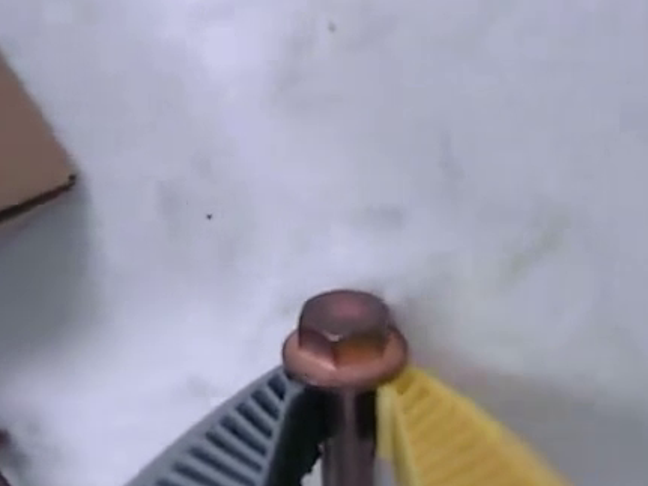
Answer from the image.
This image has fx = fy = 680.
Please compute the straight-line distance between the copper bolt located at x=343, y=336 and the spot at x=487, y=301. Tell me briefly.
Just about 0.027 metres.
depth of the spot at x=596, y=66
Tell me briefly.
About 0.095 metres from the camera.
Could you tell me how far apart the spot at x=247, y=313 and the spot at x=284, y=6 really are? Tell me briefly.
About 0.056 metres apart.
